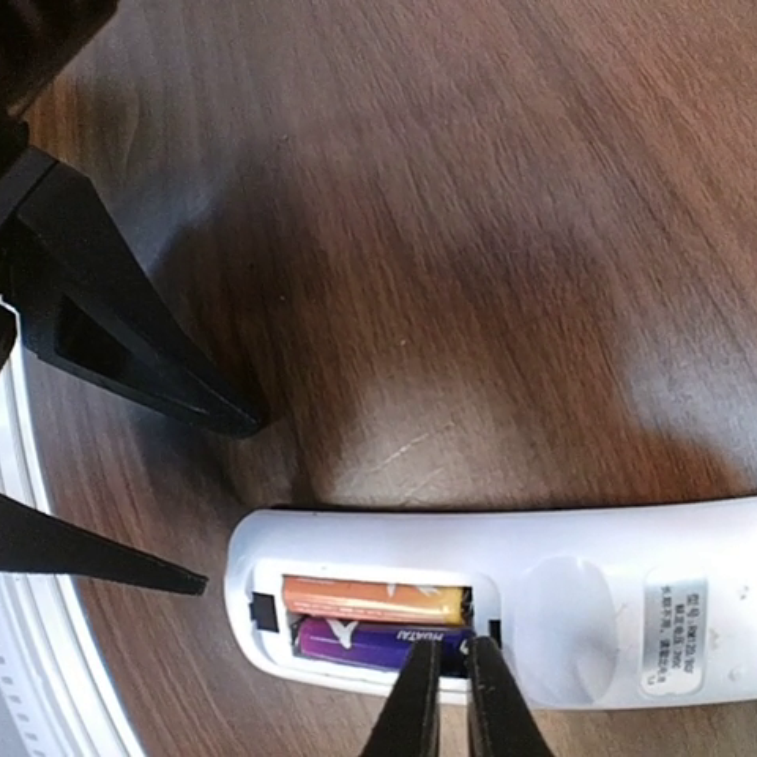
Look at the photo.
If the robot's other arm moved the purple battery at (350, 642) into line with this gripper, toward which side of the image would it move it?

Right.

Checking alignment: is the orange-red battery at (350, 600) over 1 cm off the gripper's pointing line? (yes/no)

Yes.

